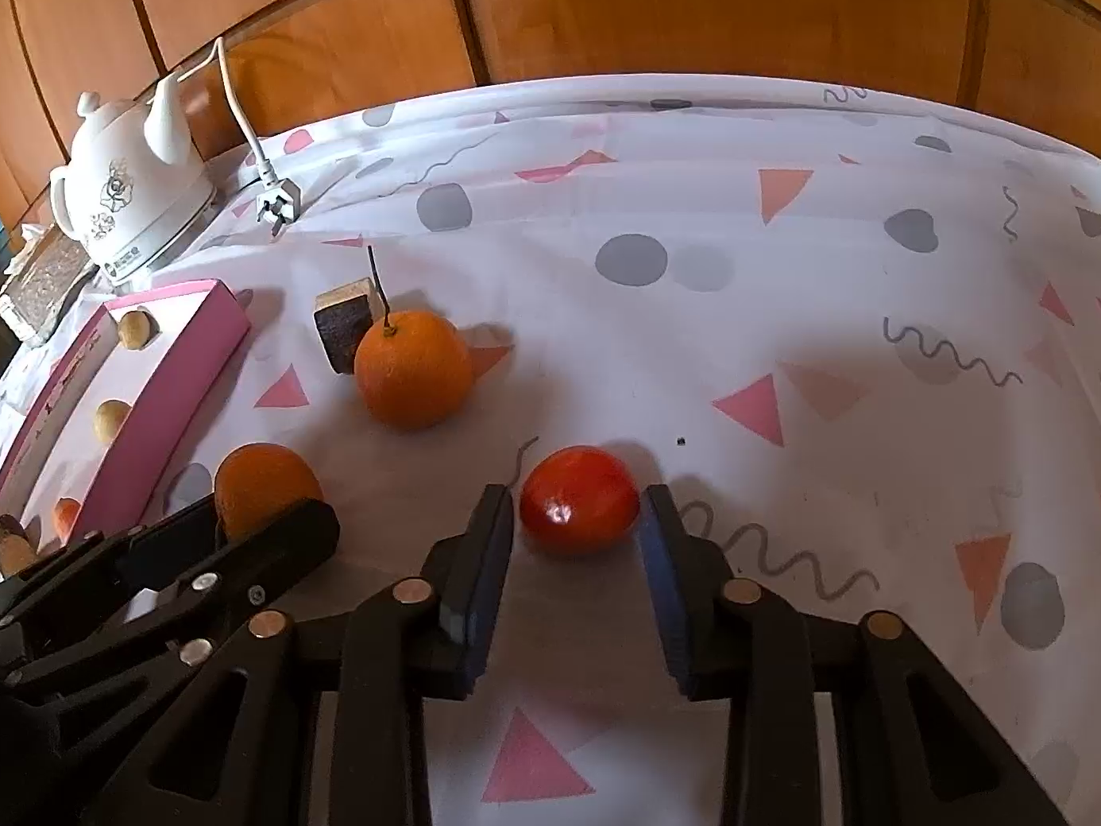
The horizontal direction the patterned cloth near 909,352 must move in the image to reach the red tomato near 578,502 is left.
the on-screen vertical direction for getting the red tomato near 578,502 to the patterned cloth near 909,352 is up
